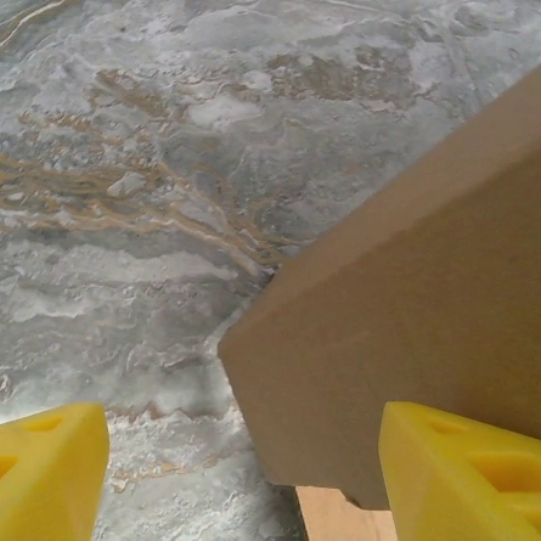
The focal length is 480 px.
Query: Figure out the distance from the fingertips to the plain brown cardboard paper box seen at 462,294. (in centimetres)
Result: 4.8 centimetres
